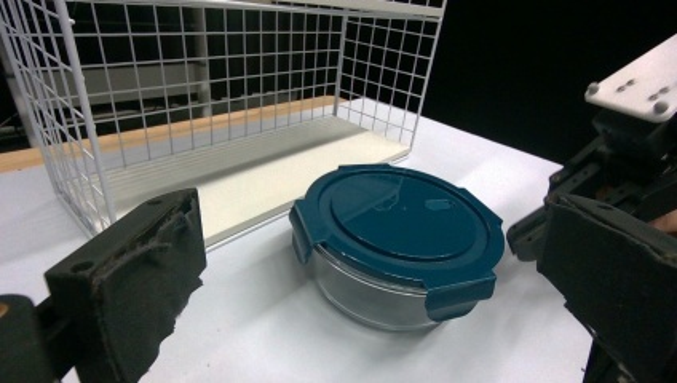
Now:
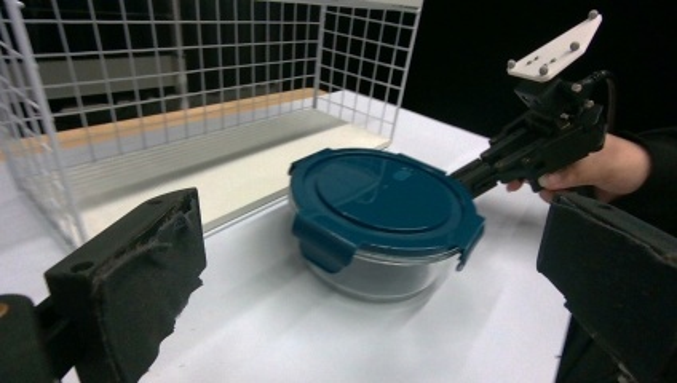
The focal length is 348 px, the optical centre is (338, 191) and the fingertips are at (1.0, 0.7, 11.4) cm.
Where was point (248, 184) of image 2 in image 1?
[268, 191]
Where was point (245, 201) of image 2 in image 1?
[264, 208]
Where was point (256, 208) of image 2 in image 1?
[274, 215]
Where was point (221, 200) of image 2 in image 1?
[242, 206]
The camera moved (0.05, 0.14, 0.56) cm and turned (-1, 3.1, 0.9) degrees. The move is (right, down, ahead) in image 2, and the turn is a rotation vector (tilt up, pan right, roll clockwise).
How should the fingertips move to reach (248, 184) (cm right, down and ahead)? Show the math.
Match in image 1: (268, 191)
Lens distortion: small
Without the rotation = (268, 191) rotated by (1, -3.1, -0.9) degrees = (248, 186)
Parallax in y = 186 - 184 = 2 px, too small to triangulate
Depth ~ 35.7 cm
Right of the camera = (x - centre x) * depth / focal length = (248 - 338) * 35.7 / 348 = -9.2 cm
Down from the camera = (y - centre y) * depth / focal length = (184 - 191) * 35.7 / 348 = -0.7 cm
Offset = (right, down, depth) - fingertips = (-9.2, -0.7, 35.7) - (1.0, 0.7, 11.4) = (-10.2, -1.4, 24.3) cm
If I closed now, would that point be between the fingertips? no
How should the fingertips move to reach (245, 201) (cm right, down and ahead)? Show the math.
Match in image 1: (264, 208)
Lens distortion: small
Without the rotation = (264, 208) rotated by (1, -3.1, -0.9) degrees = (244, 203)
Parallax in y = 203 - 201 = 2 px, too small to triangulate
Depth ~ 32.9 cm
Right of the camera = (x - centre x) * depth / focal length = (245 - 338) * 32.9 / 348 = -8.8 cm
Down from the camera = (y - centre y) * depth / focal length = (201 - 191) * 32.9 / 348 = 0.9 cm
Offset = (right, down, depth) - fingertips = (-8.8, 0.9, 32.9) - (1.0, 0.7, 11.4) = (-9.8, 0.2, 21.5) cm
If I closed now, would that point be between the fingertips? no
